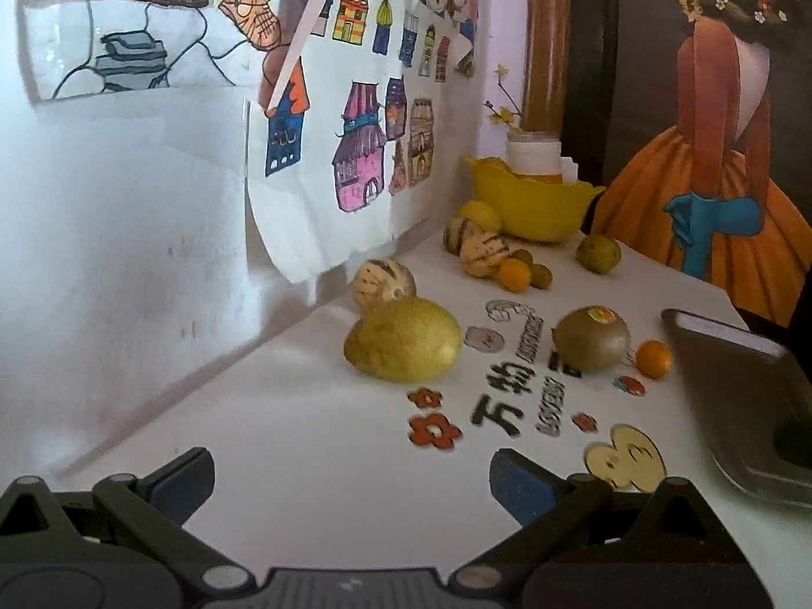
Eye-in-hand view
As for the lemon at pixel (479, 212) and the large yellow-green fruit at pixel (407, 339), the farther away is the lemon.
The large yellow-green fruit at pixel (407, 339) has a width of 6.6 centimetres.
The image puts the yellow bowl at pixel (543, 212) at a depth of 53.0 centimetres.
